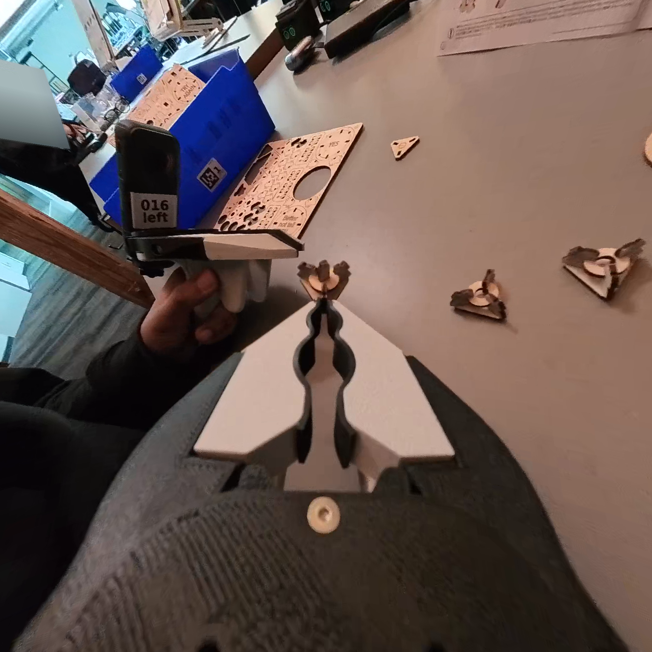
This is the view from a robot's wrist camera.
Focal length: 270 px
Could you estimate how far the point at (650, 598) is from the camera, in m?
0.103 m
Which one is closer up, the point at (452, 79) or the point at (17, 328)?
the point at (452, 79)
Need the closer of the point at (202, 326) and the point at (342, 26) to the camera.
the point at (202, 326)
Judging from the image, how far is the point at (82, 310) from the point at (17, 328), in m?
1.650 m
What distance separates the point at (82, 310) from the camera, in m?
2.683 m
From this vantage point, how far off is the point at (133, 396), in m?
0.271 m
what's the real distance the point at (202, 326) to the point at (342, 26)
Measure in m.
0.512 m
